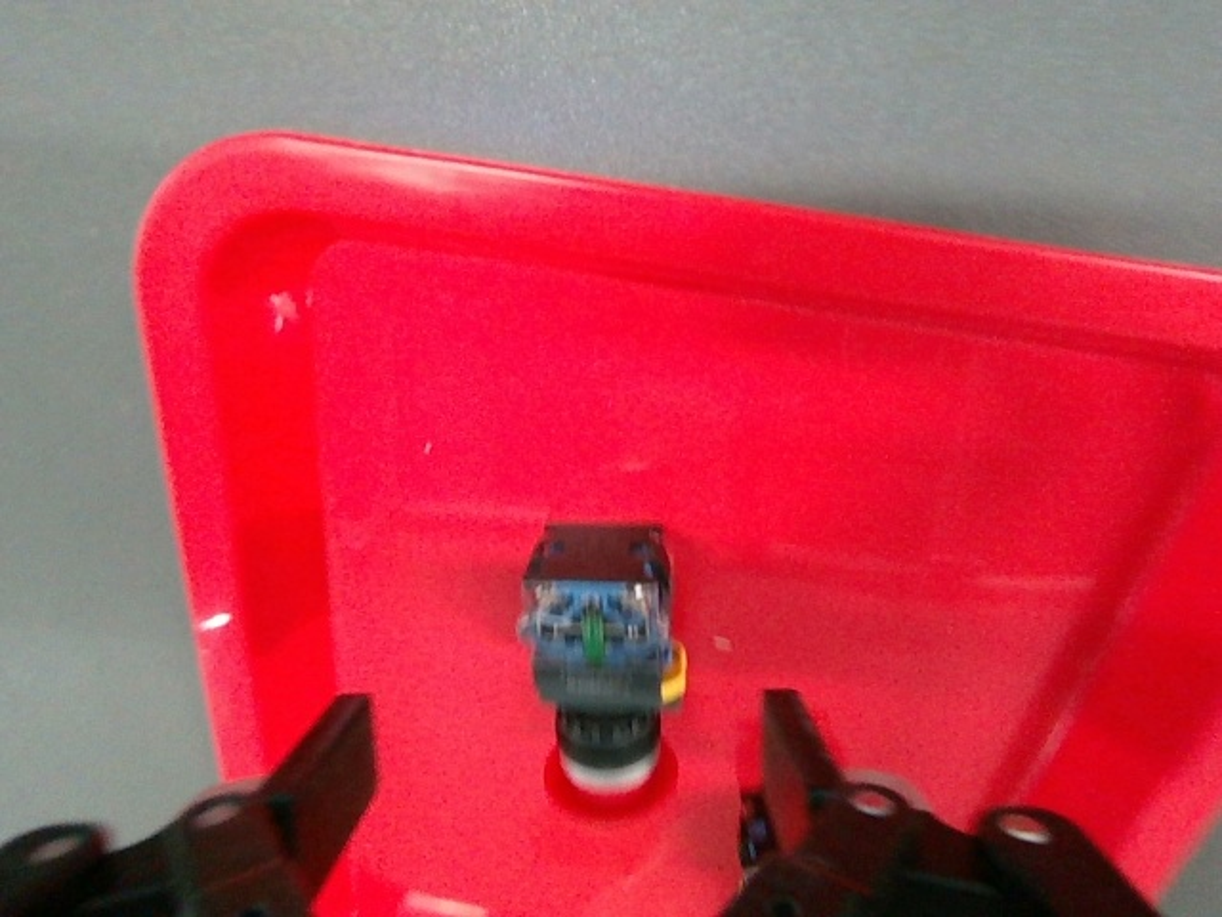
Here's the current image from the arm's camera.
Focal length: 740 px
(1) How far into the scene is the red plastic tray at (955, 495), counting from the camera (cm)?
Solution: 18.2 centimetres
